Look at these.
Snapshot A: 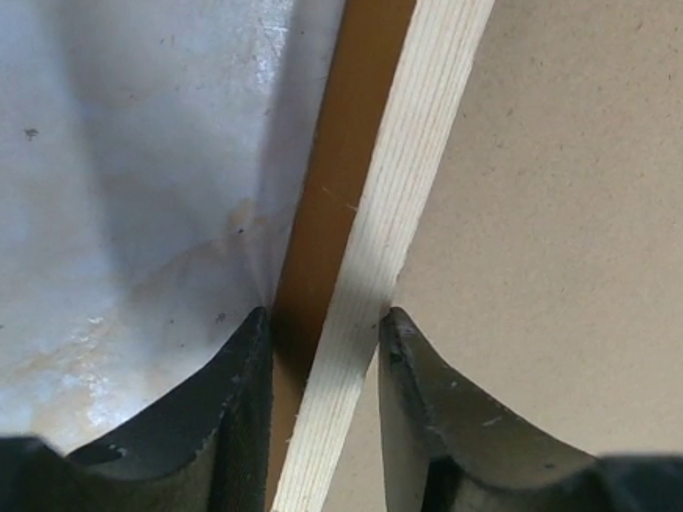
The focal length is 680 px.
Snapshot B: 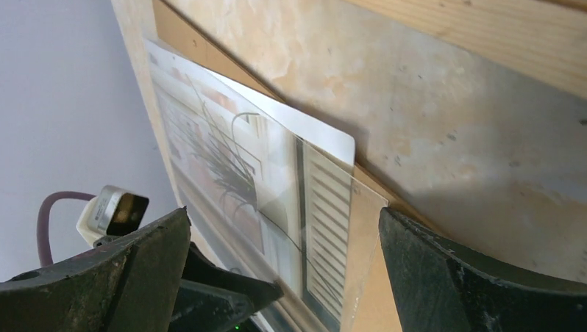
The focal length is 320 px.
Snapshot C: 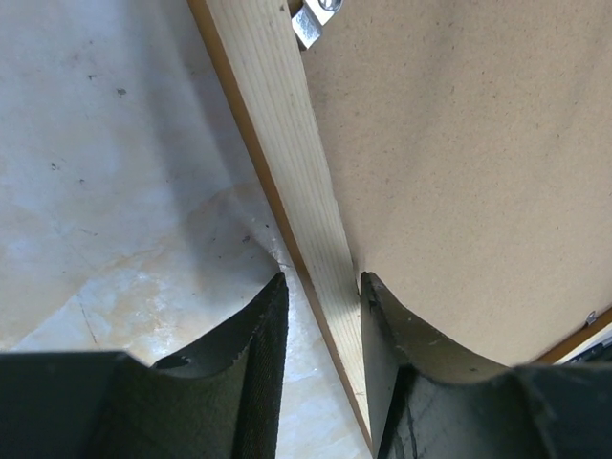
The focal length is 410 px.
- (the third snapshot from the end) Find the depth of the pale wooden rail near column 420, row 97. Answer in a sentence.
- The camera is separated from the pale wooden rail near column 420, row 97 by 4.6 in.
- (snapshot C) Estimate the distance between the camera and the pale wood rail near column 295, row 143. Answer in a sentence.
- Seen from the camera, the pale wood rail near column 295, row 143 lies at a depth of 4.7 in.
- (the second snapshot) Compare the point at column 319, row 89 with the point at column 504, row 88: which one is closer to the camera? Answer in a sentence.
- Comparing how far the point at column 319, row 89 and the point at column 504, row 88 are from the camera, the nearer is the point at column 504, row 88.
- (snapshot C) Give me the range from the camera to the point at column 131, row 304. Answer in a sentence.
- The point at column 131, row 304 appears at a camera distance of 5.1 in.
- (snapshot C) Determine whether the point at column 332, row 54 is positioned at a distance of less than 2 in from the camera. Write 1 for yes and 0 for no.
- 0
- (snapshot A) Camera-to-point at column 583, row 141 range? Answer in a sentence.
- The range from the camera to the point at column 583, row 141 is 6.5 in.
